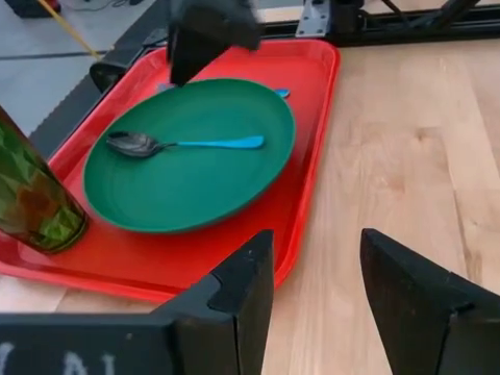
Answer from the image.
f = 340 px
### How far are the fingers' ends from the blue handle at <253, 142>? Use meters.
0.321m.

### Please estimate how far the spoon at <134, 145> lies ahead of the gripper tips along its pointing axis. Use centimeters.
32.7cm.

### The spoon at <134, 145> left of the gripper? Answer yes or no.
Yes.

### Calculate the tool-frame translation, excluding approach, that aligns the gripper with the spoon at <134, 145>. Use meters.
0.203m to the left, then 0.037m down.

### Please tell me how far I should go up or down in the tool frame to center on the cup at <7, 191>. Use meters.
0.046m down.

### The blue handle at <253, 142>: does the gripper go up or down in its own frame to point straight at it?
Down.

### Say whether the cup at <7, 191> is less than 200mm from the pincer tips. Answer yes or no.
No.

